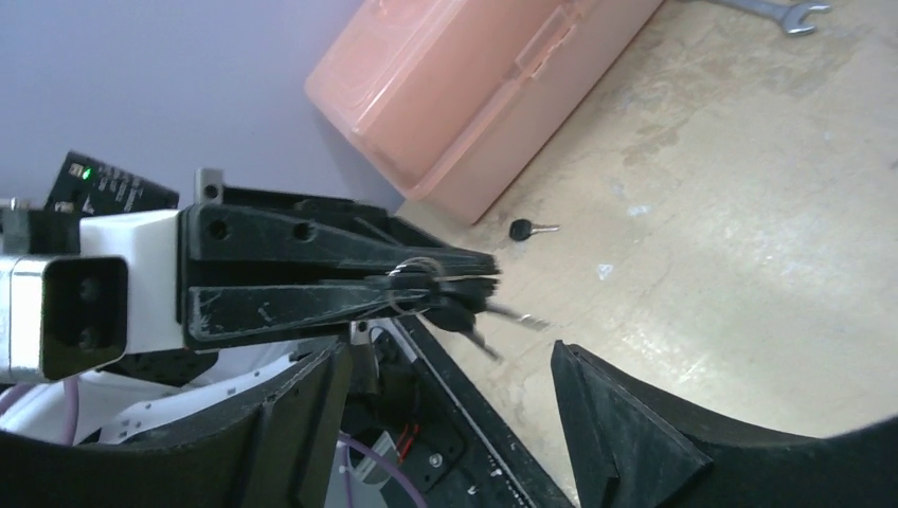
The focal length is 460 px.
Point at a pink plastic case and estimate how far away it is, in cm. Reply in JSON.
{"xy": [450, 79], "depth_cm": 44.9}
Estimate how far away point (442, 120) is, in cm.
46.9
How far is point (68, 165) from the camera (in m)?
0.22
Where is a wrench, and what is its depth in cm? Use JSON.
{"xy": [793, 25], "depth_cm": 43.3}
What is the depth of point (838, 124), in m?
0.38
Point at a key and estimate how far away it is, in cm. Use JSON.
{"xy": [522, 230], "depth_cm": 53.6}
